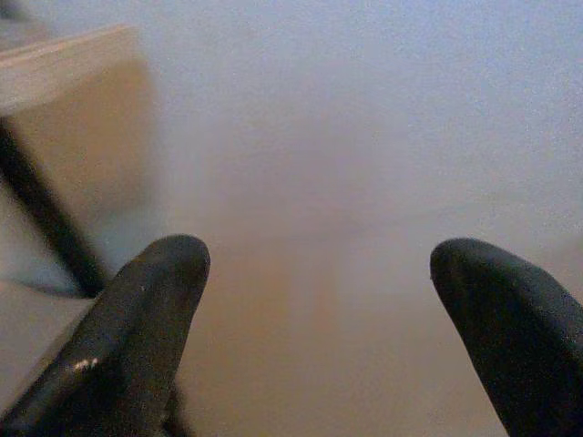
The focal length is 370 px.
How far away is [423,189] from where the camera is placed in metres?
0.358

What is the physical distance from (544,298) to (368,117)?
0.271 meters

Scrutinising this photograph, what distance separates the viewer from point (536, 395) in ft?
0.213

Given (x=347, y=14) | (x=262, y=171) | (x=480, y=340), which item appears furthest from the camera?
(x=262, y=171)

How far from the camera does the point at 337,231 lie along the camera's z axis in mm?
379

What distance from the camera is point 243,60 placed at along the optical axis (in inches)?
11.15

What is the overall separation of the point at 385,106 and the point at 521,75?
11.1 cm

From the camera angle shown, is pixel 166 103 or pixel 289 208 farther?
pixel 289 208

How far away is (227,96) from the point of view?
0.977 feet

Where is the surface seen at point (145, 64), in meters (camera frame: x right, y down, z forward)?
(-0.112, -0.116, 0.276)

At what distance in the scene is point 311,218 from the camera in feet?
1.208

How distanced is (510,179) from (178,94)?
312mm

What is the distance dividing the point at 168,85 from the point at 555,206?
0.385 meters

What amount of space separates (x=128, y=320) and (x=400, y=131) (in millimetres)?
303

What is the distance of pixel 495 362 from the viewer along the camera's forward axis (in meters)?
0.077

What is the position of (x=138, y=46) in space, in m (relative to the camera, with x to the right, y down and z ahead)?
(-0.114, -0.125, 0.269)

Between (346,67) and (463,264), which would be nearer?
(463,264)

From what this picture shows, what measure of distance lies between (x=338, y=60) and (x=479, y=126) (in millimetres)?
140

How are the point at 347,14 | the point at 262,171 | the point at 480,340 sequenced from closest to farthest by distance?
the point at 480,340 → the point at 347,14 → the point at 262,171

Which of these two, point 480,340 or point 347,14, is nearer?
point 480,340

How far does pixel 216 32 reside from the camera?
0.886 ft

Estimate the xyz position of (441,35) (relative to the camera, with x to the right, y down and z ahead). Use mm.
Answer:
(111, -139, 281)

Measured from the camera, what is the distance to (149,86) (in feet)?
0.939
